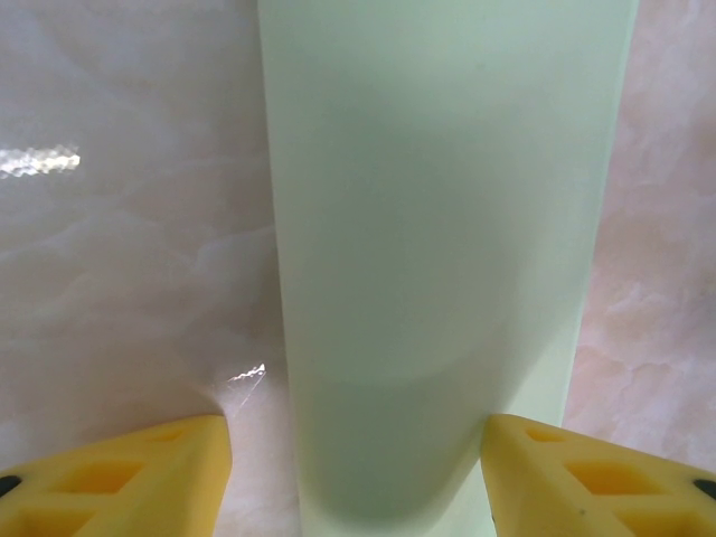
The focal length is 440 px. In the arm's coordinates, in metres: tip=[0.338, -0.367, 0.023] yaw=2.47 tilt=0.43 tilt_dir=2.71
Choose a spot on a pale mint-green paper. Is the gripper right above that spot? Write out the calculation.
Pale mint-green paper: at (441, 129)
Spot straight below the gripper: (345, 419)
Offset right in the picture ≈ 0.019 m
Offset up in the picture ≈ 0.061 m
Picture right, in the arm's axes = (cos(yaw), sin(yaw)) = (cos(2.47), sin(2.47)) = (-0.783, 0.622)
Picture up, in the arm's axes = (-sin(yaw), cos(yaw)) = (-0.622, -0.783)
Move = offset right * picture right + offset up * picture up = 0.019 * (-0.783, 0.622) + 0.061 * (-0.622, -0.783) = (-0.053, -0.036) m
Target = tip + move = (0.338, -0.367) + (-0.053, -0.036) = (0.285, -0.403) m
Distance to move = sqrt((-0.053)^2 + (-0.036)^2) = 0.064 m
Lined up (within 0.02 m)? 0.064 >= 0.02, so no
